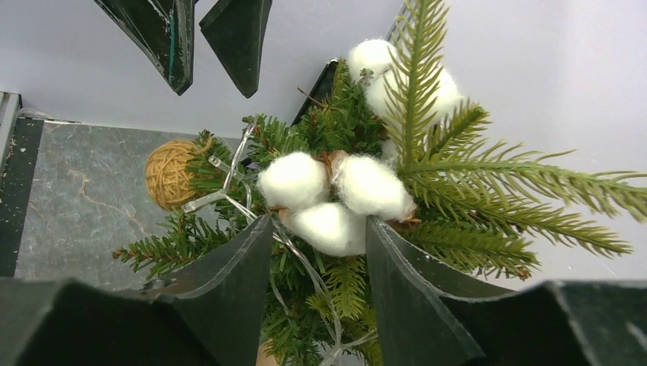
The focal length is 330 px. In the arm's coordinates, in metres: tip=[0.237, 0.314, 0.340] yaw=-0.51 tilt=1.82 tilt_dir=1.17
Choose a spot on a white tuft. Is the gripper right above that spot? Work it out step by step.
White tuft: at (371, 190)
Where the gripper would land: (319, 222)
Offset right in the image ≈ 0.009 m
Offset up in the image ≈ -0.006 m (measured parallel to the ground, though from here the point appears above the landing spot)
Image right, in the arm's axes = (cos(yaw), sin(yaw)) = (cos(-0.51), sin(-0.51)) = (0.873, -0.488)
Image up, in the arm's axes = (-sin(yaw), cos(yaw)) = (0.488, 0.873)
Move = offset right × image right + offset up × image up = 0.009 × (0.873, -0.488) + (-0.006) × (0.488, 0.873) = (0.005, -0.010) m
New position = tip + move = (0.237, 0.314) + (0.005, -0.010) = (0.242, 0.304) m
Distance to move = √(0.005² + (-0.010)²) = 0.011 m
Lined up (within 0.02 m)? 0.011 < 0.02, so yes
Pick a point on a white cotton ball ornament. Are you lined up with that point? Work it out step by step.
White cotton ball ornament: at (293, 183)
Where the gripper would land: (319, 222)
Offset right in the image ≈ -0.018 m
Offset up in the image ≈ 0.004 m
Image right, in the arm's axes = (cos(yaw), sin(yaw)) = (cos(-0.51), sin(-0.51)) = (0.873, -0.488)
Image up, in the arm's axes = (-sin(yaw), cos(yaw)) = (0.488, 0.873)
Move = offset right × image right + offset up × image up = -0.018 × (0.873, -0.488) + 0.004 × (0.488, 0.873) = (-0.014, 0.012) m
New position = tip + move = (0.237, 0.314) + (-0.014, 0.012) = (0.223, 0.326) m
Distance to move = √((-0.014)² + 0.012²) = 0.018 m
Lined up (within 0.02 m)? 0.018 < 0.02, so yes
